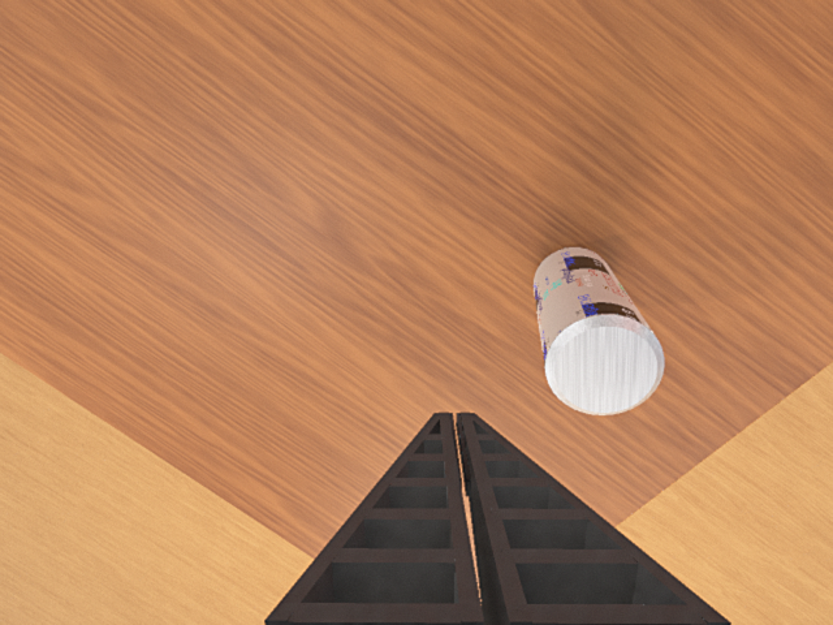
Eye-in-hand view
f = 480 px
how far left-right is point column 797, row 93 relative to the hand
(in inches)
8.2 in to the right.
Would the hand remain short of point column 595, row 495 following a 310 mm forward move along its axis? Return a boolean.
False
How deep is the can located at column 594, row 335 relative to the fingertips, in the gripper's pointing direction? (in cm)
7.5 cm.
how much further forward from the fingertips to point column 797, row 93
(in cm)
17.5 cm.
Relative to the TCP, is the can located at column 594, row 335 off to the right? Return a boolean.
True
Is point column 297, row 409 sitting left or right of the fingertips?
Left.
